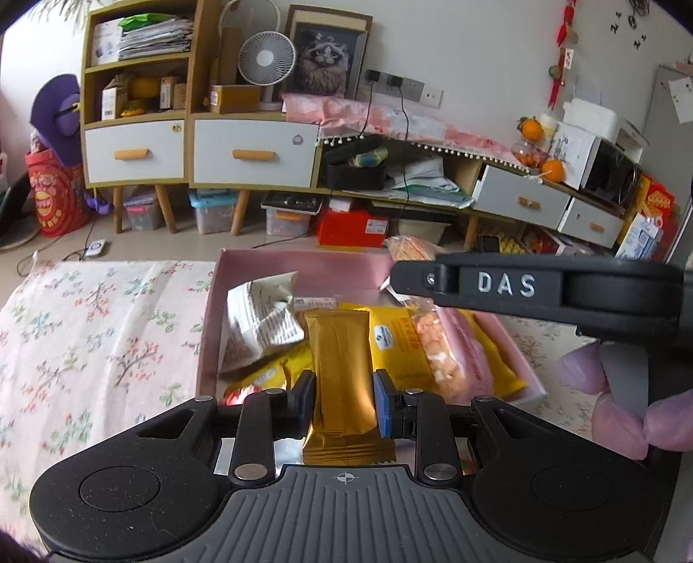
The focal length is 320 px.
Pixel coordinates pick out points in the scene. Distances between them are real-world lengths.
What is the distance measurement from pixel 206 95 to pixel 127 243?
1.742ft

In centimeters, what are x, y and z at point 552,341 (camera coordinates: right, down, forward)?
(25.4, 5.1, 34.3)

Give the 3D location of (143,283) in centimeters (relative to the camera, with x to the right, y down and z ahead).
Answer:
(-21.8, -1.8, 29.6)

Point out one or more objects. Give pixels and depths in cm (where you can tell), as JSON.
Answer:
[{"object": "pink packet", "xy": [468, 351], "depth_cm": 20.2}, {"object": "pink snack box", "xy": [299, 270]}, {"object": "floral cloth", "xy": [95, 338], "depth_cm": 22.8}, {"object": "white crumpled packet", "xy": [260, 324], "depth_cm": 22.2}, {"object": "gold-wrapped snack bar", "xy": [341, 372], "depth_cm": 13.7}]

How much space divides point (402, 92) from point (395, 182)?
396 mm

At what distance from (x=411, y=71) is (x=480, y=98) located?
31.0cm

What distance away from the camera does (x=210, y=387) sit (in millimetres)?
194

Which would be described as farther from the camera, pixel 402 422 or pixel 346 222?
pixel 346 222

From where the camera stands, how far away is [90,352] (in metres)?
0.21

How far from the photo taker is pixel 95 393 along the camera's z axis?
18.9 cm

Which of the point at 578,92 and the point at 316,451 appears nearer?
the point at 316,451

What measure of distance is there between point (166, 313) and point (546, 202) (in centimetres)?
127.3

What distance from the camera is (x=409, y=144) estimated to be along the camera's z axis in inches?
38.05

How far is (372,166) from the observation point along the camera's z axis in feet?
2.91

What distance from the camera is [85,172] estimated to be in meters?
0.71

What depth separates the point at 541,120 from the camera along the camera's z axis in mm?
1052

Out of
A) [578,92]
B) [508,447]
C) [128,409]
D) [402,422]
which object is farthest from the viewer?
[578,92]

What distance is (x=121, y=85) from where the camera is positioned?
64.3 centimetres
